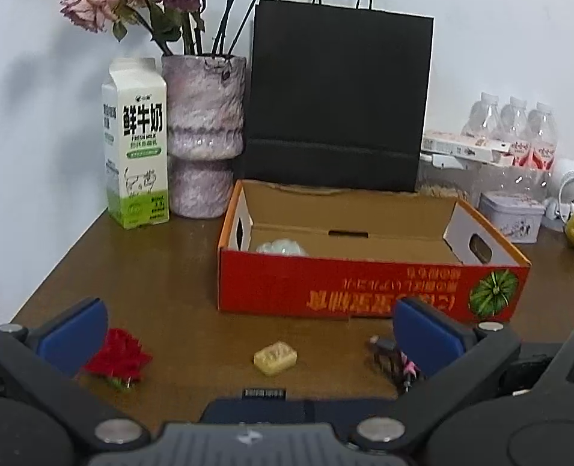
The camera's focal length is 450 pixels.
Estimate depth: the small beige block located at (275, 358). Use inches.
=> roughly 14 in
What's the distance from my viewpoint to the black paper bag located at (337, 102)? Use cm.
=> roughly 60 cm
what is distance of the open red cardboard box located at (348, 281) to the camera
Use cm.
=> roughly 42 cm
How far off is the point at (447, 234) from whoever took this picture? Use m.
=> roughly 0.64 m
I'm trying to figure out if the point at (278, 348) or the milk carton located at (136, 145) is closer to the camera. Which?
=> the point at (278, 348)
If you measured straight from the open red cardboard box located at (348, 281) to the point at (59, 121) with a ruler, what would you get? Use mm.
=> roughly 582 mm
